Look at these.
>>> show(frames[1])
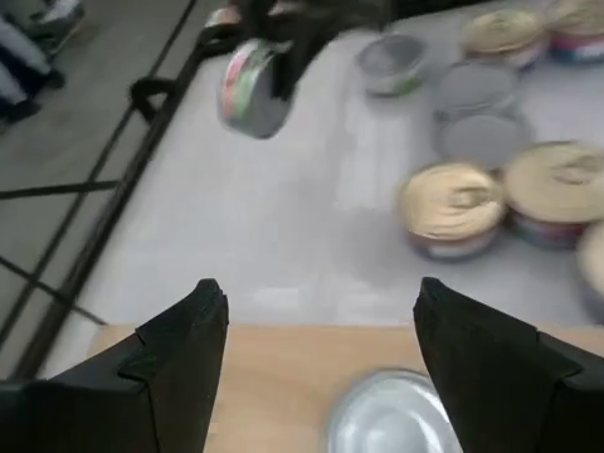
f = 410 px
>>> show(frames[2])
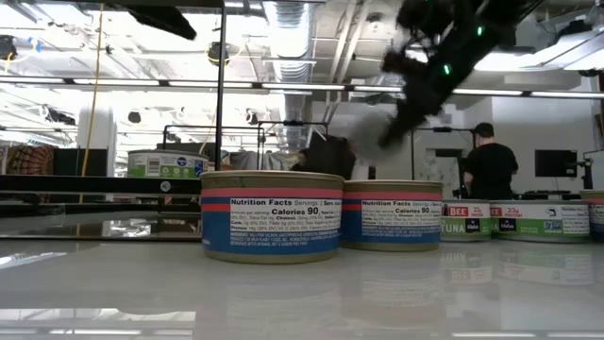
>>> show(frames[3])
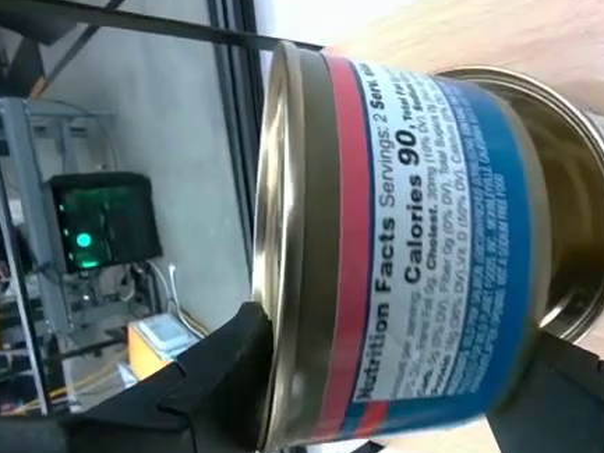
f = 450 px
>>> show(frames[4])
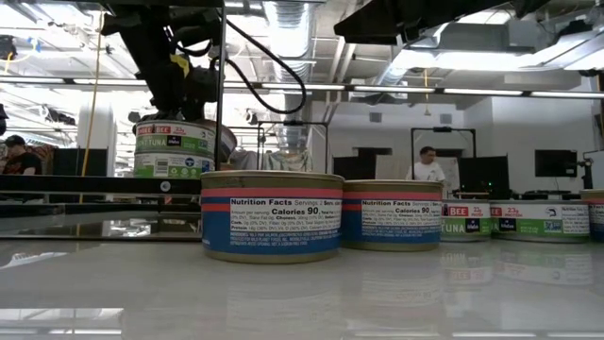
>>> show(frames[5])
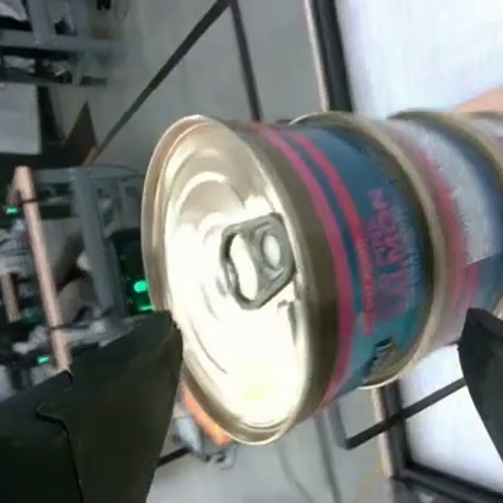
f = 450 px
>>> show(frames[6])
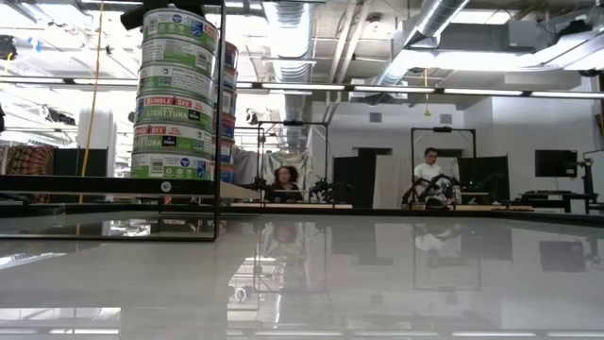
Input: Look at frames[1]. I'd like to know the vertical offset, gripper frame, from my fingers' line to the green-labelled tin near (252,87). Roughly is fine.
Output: I'd say 0.05 meters up.
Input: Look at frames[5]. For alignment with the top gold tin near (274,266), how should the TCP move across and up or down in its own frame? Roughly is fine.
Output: 0.01 meters left and 0.02 meters up, then it's aligned.
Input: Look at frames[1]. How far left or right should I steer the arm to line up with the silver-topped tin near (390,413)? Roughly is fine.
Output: Around 0.05 meters right.
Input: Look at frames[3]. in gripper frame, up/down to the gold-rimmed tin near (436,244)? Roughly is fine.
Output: Target offset 0.03 meters up.
